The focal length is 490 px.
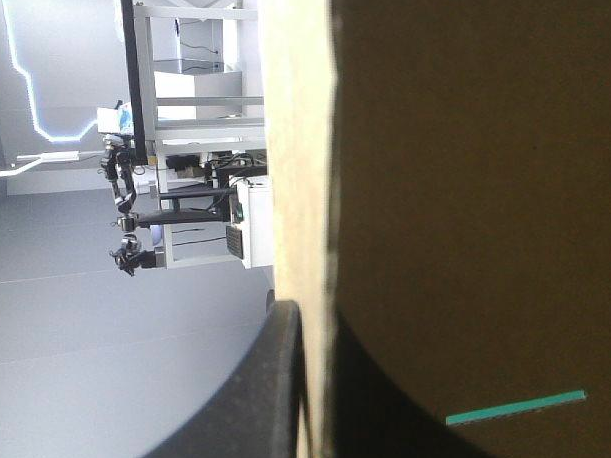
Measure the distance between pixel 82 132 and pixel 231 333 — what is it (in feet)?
7.756

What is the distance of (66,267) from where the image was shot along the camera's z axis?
3.222m

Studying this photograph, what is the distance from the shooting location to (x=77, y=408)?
2.315 m

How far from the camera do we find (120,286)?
3111 mm

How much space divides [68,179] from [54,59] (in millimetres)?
983

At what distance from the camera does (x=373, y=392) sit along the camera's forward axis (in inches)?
3.09

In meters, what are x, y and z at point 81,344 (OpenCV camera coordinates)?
(-1.179, 0.607, 2.649)

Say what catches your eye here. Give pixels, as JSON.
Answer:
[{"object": "board", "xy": [465, 190]}]

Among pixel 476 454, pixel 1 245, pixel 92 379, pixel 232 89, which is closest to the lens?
pixel 476 454

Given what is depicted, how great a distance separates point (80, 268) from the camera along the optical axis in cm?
322.6

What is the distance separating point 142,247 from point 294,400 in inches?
112.89

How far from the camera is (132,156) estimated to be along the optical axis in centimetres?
251.1

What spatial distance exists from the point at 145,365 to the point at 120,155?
3.548ft

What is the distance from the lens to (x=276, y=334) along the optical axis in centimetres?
9.8

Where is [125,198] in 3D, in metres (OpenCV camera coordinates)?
(-0.952, -0.163, 2.612)

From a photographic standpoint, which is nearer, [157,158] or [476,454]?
[476,454]

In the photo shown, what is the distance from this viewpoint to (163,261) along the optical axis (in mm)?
2787
